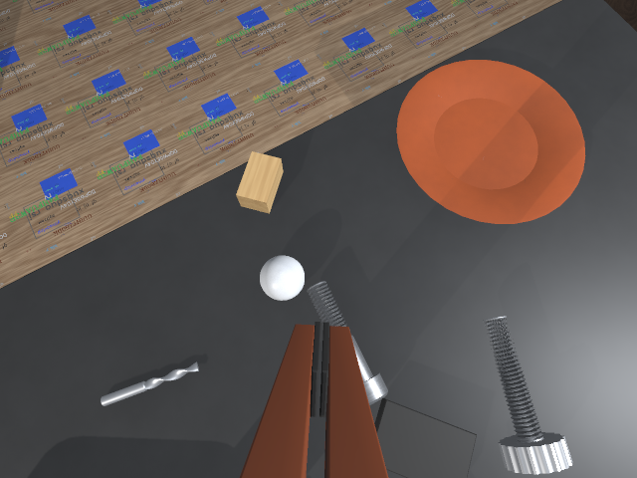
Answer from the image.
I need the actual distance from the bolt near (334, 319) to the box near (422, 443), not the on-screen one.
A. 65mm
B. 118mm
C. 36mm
B
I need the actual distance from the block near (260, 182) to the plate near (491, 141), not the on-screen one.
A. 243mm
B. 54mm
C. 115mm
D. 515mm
A
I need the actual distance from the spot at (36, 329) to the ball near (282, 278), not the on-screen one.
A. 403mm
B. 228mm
B
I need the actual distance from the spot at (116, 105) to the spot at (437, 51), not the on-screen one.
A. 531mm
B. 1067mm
B
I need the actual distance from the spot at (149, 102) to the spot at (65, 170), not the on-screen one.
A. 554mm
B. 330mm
B
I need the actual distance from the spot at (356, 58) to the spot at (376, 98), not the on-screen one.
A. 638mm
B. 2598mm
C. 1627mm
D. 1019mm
D
